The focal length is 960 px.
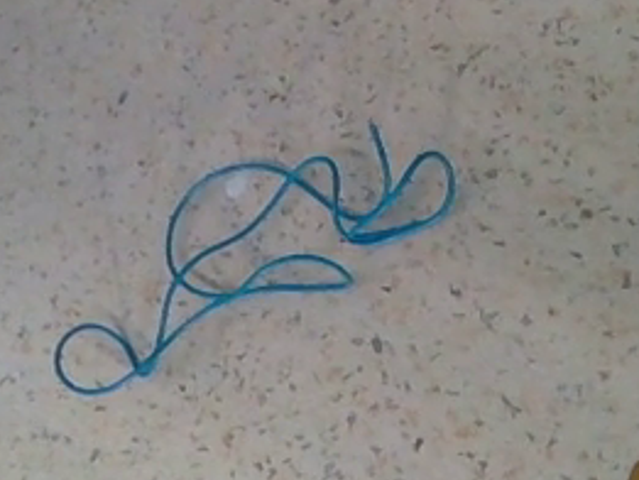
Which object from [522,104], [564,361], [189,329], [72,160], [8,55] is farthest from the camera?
[8,55]

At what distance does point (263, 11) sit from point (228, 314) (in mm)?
107

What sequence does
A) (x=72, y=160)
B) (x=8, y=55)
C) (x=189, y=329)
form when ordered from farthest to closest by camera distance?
(x=8, y=55) > (x=72, y=160) > (x=189, y=329)

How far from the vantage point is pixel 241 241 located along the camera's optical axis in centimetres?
30.2

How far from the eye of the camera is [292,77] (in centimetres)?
31.3

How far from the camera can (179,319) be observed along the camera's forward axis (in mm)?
302

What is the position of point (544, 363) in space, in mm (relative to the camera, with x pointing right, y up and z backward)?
(58, -31, -254)

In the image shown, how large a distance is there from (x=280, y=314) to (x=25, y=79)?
153 millimetres

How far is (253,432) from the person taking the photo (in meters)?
0.281

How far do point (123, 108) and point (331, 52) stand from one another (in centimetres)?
8.1

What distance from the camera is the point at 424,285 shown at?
0.896 feet

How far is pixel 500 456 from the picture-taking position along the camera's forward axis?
0.251 metres

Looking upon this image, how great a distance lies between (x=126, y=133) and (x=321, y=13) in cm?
8.1

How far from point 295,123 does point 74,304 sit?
0.315 feet

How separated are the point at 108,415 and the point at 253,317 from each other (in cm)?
5.7

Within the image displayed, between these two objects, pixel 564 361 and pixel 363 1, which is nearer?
pixel 564 361

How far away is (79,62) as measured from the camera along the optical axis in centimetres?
35.5

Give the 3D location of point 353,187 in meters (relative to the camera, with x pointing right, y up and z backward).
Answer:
(0.010, 0.016, -0.292)

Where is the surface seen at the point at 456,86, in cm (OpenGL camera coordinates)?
(4.1, 4.6, -28.8)

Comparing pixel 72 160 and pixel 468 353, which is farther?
pixel 72 160

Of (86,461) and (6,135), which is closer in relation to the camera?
(86,461)

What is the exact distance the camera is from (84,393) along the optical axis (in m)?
0.304

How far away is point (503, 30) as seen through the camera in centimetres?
28.7
